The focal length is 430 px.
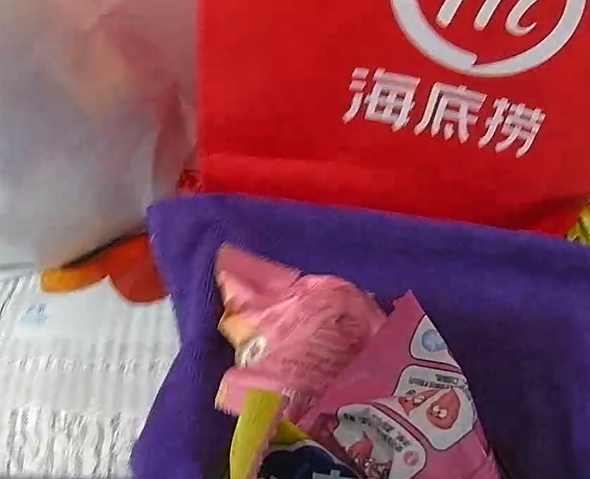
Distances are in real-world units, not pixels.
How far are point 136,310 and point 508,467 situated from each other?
17.6 cm

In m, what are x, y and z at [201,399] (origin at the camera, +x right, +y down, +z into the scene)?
(-0.033, 0.052, 0.136)

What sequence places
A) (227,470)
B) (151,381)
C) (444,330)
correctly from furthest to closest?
(444,330), (151,381), (227,470)

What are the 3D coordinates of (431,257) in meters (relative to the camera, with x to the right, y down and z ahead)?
(0.068, 0.008, 0.211)

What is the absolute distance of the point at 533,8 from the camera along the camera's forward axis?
14.5 centimetres

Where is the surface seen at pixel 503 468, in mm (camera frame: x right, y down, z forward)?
(48, 51, 81)

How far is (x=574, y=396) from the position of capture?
0.179m

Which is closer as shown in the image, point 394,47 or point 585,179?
point 394,47

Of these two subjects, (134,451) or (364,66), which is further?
(364,66)

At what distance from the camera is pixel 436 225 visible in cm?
20.9

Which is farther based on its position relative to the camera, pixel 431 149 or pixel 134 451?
pixel 431 149

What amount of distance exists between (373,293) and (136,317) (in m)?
0.116

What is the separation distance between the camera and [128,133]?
7.81 inches

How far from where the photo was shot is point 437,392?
0.301 ft

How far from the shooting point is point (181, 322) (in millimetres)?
161

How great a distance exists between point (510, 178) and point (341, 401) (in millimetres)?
169

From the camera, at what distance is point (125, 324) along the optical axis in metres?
0.194

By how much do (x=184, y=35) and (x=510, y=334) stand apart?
9.56 inches

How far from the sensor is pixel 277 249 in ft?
0.637

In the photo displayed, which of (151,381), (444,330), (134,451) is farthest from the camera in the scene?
(444,330)

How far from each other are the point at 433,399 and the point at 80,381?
15.4 cm

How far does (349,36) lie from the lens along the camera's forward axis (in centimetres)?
16.5

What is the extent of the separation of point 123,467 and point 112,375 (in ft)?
0.143
